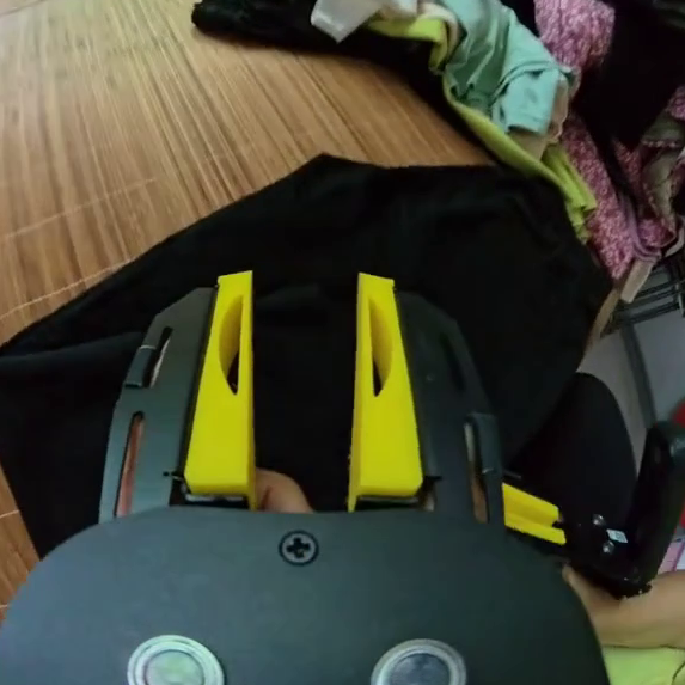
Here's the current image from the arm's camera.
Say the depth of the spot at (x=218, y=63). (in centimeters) 24.9
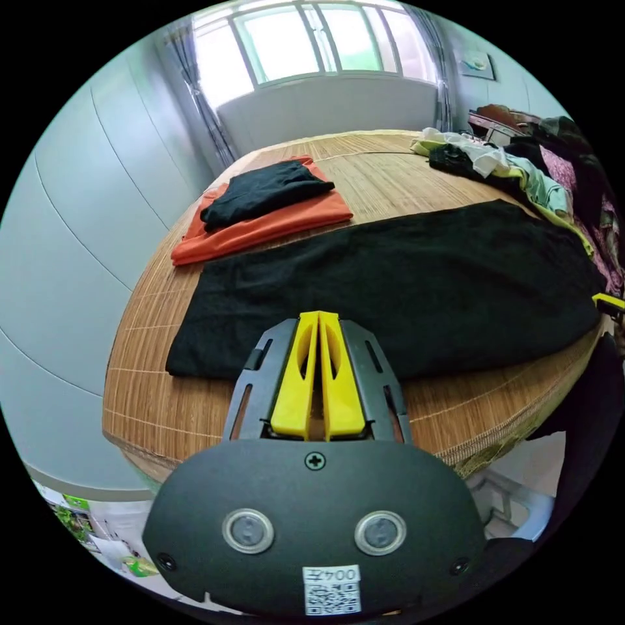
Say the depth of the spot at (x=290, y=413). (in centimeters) 6.5
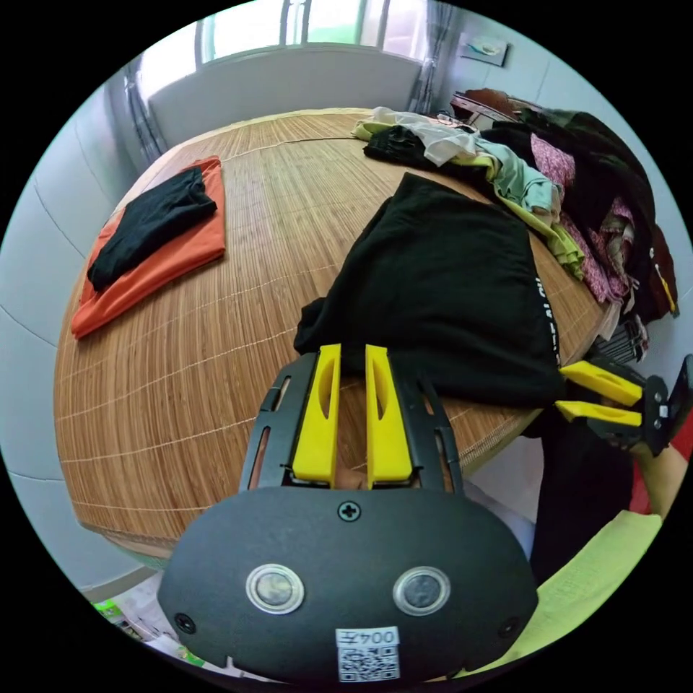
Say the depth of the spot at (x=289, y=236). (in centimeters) 22.7
